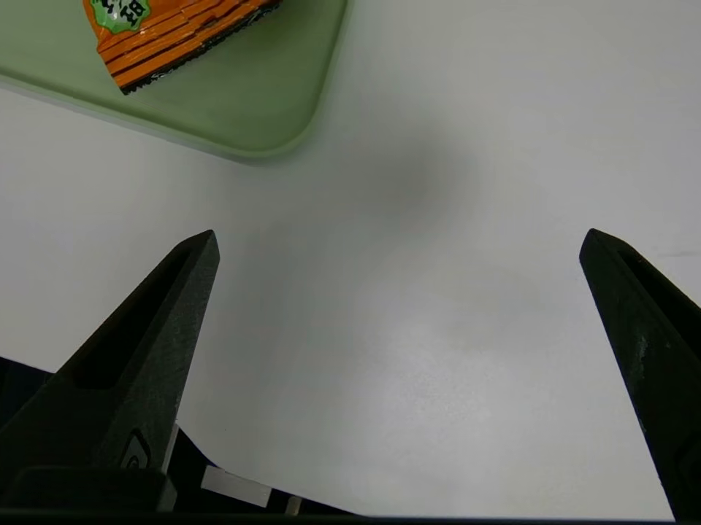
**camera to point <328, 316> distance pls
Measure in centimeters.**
The depth is 25.2 centimeters.

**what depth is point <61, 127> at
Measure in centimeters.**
About 24.8 centimeters.

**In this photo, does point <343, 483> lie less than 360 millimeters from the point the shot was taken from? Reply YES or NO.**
YES

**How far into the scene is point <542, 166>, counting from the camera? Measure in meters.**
Point <542, 166> sits about 0.242 meters away.

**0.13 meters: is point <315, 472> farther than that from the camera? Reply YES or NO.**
YES

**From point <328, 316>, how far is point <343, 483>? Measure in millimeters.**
It comes to 94 millimeters.

